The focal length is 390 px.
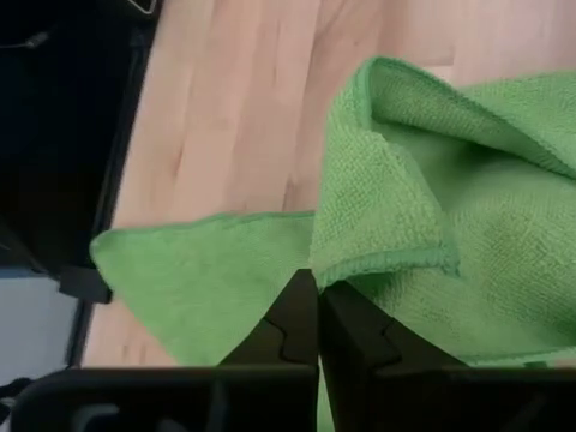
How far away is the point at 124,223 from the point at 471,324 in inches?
10.25

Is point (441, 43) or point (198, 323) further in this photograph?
point (198, 323)

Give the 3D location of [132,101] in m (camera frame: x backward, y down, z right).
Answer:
(-0.331, -0.098, -0.133)

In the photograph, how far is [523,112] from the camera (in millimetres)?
187

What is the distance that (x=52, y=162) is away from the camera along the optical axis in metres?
0.340

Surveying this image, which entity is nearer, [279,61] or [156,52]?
[279,61]

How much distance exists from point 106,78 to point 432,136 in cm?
29.2

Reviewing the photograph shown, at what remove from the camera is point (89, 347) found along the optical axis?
0.305m

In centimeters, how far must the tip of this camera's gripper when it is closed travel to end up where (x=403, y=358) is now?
4.9

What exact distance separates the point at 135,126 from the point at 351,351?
1.008 ft

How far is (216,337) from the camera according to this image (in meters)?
0.256

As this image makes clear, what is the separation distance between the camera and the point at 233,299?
255 millimetres

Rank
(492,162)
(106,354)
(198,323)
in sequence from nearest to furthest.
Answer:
1. (492,162)
2. (198,323)
3. (106,354)

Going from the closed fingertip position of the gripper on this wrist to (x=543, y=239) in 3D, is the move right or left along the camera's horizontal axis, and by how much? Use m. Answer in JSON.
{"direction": "right", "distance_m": 0.087}

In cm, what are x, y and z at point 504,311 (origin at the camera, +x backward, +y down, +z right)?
(-15.8, 3.9, 8.8)

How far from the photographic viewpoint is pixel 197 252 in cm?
27.3

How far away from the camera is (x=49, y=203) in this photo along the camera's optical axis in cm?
33.7

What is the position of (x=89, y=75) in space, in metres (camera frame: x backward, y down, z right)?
(-0.343, -0.125, -0.176)

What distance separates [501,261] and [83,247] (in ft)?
1.009

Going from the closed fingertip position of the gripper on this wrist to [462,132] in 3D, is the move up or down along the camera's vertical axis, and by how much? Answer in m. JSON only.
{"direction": "up", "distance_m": 0.055}

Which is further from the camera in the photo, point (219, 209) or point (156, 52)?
point (156, 52)

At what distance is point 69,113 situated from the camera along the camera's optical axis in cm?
34.1

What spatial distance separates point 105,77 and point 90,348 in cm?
23.0

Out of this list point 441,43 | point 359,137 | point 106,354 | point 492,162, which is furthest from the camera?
point 106,354

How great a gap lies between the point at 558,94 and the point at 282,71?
0.548 feet

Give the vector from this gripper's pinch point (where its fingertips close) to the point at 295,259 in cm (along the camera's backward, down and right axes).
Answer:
(-12.5, 0.7, -0.5)

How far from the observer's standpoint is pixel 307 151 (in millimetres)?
258
